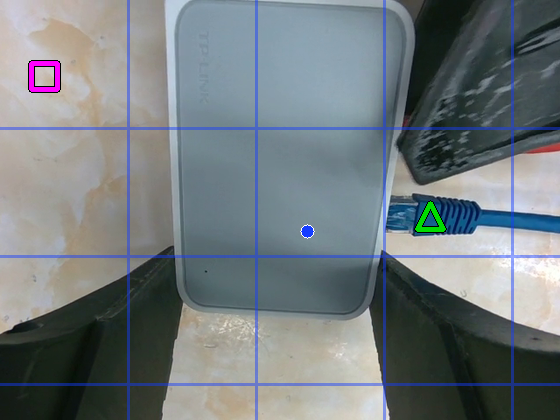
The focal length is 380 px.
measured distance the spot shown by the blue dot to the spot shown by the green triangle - 44 millimeters
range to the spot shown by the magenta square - 135 millimeters
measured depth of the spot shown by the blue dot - 125 millimeters
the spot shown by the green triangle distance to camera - 132 millimeters
